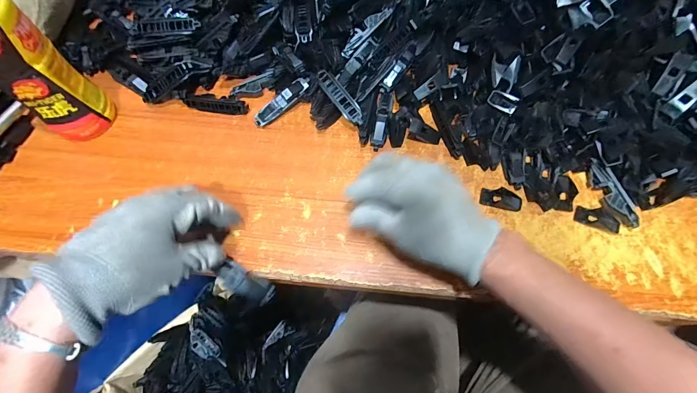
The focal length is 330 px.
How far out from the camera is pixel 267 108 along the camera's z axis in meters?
0.39

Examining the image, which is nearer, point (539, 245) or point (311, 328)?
point (539, 245)

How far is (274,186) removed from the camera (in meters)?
0.38

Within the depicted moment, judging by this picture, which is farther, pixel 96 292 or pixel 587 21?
pixel 587 21

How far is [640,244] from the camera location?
0.33 m

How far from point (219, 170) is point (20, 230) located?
0.719 ft

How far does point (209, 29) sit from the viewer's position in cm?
41.4

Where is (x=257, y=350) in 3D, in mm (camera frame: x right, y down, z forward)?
(-198, 333, 714)

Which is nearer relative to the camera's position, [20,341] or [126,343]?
[20,341]

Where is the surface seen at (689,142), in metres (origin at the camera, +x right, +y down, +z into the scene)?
(0.353, -0.056, 0.340)

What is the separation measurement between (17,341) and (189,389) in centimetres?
61.0

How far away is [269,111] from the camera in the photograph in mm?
394

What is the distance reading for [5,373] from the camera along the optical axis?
187mm

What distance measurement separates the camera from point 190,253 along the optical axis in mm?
272

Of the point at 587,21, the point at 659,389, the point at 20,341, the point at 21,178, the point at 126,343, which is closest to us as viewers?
the point at 20,341

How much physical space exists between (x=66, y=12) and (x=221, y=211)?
39.5 cm

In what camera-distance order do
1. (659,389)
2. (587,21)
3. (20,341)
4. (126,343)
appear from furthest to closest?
(126,343) > (587,21) > (659,389) > (20,341)

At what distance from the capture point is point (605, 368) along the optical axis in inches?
9.09

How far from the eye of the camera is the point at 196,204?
0.28 metres

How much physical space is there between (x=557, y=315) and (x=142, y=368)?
31.38 inches

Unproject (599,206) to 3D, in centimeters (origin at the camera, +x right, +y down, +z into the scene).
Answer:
(26.5, 1.1, 34.8)

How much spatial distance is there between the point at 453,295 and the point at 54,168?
473 millimetres

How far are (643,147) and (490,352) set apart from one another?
0.39m
